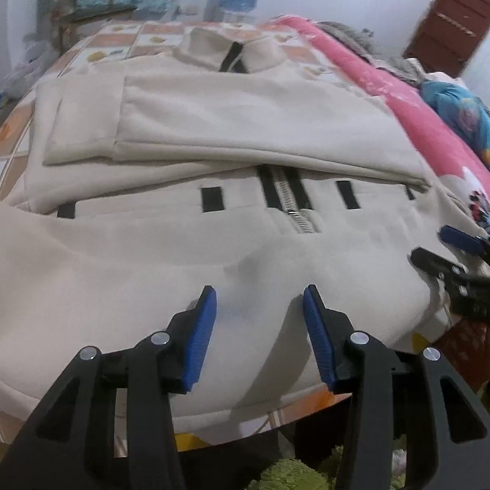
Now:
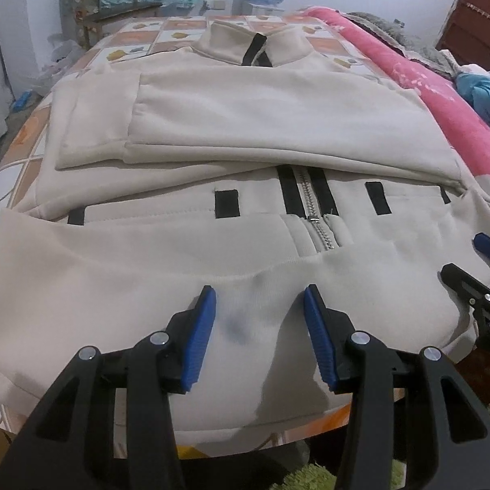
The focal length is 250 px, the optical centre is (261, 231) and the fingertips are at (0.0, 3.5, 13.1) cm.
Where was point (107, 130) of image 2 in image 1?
[96, 128]
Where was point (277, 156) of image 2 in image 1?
[258, 156]
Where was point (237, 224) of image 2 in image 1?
[223, 217]
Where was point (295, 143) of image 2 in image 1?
[275, 145]
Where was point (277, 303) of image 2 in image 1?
[269, 292]
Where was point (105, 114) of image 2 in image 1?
[93, 113]
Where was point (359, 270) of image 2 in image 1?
[338, 257]
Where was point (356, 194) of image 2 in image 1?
[328, 191]
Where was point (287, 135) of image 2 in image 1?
[268, 138]
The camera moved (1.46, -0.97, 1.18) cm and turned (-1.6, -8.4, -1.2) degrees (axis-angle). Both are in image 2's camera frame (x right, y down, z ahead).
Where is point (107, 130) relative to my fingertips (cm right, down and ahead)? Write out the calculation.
Match in image 1: (96, 128)
Lens distortion: too large to triangulate
Depth ≈ 15.7 cm
Right of the camera ≈ -12.0 cm
Down from the camera ≈ -7.9 cm
Offset = (right, down, depth) - fingertips = (-12.0, -7.9, 15.7) - (0.0, 3.5, 13.1) = (-12.0, -11.4, 2.6) cm
Would the fingertips close on that exact spot? no
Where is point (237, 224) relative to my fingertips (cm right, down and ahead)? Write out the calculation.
Match in image 1: (223, 217)
Lens distortion: small
Without the rotation = (223, 217) rotated by (1.6, 8.4, 1.2) degrees = (260, 210)
Parallax in x = 260 - 237 = 23 px
Pixels from centre = 260 - 261 = -1 px
Depth = (focal length · move right - pixels from centre · move ahead) / parallax = (250 · 1.46 - (-1) · 1.18) / 23 = (365 - (-1.18)) / 23 = 366.18 / 23 = 15.9 cm
Right of the camera = (x - centre x) · depth / focal length = (237 - 261) · 15.9 / 250 = -1.5 cm
Down from the camera = (y - centre y) · depth / focal length = (224 - 231) · 15.9 / 250 = -0.4 cm
Offset = (right, down, depth) - fingertips = (-1.5, -0.4, 15.9) - (0.0, 3.5, 13.1) = (-1.5, -3.9, 2.8) cm
Would the fingertips close on that exact spot? no
